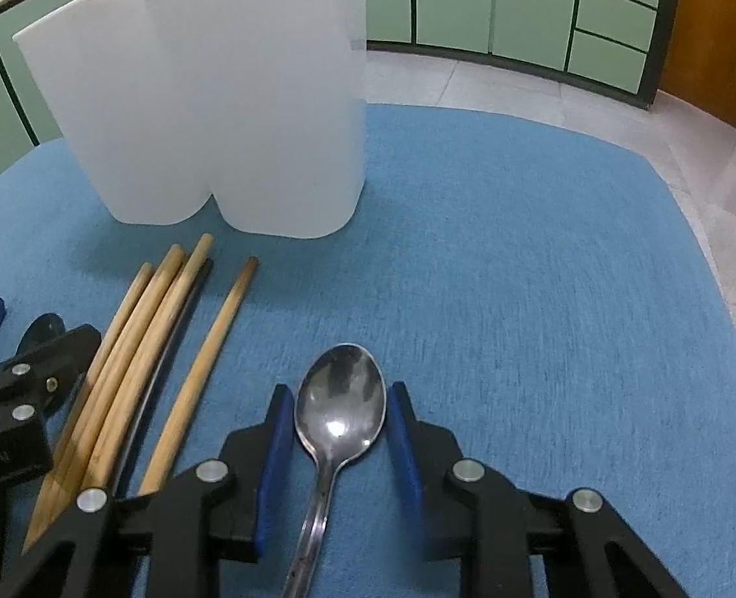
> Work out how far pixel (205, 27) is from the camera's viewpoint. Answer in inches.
Approx. 3.8 inches
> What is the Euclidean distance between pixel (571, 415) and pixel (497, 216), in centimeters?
Approx. 10.0 centimeters
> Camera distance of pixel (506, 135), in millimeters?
Approx. 229 millimeters
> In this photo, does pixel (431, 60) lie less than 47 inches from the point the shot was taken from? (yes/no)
No
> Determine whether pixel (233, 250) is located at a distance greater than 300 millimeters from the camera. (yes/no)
No
